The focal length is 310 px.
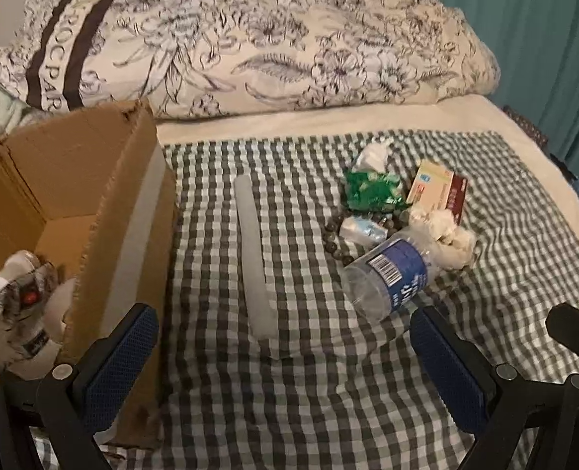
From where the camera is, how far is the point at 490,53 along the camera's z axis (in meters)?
0.61

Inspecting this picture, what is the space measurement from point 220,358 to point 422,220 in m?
0.24

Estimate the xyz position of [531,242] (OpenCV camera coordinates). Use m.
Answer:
(0.337, 0.016, 0.330)

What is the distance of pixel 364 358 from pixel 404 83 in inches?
20.00

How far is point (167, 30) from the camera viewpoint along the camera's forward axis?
0.39 meters

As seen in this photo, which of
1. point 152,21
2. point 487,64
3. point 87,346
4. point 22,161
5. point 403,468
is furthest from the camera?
point 487,64

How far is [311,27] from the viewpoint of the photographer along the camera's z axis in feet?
1.54

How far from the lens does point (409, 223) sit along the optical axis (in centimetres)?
30.5

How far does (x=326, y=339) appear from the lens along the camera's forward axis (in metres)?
0.26

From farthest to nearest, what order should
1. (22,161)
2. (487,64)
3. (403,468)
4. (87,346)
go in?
(487,64), (22,161), (403,468), (87,346)

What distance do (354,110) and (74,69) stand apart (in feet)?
1.68

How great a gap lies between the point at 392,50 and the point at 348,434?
0.61m

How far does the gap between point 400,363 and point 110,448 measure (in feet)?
0.88

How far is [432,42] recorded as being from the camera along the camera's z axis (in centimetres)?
52.4

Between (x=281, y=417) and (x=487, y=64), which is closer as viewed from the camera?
(x=281, y=417)

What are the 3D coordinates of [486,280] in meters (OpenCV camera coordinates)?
(0.228, 0.055, 0.300)

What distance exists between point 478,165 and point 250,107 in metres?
0.40

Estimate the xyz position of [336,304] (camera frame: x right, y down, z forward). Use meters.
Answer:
(0.045, 0.067, 0.289)

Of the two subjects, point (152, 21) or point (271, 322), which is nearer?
point (271, 322)

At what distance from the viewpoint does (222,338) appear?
0.26 metres

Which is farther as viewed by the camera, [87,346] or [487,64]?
[487,64]

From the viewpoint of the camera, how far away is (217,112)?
476mm

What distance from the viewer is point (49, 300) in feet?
0.78
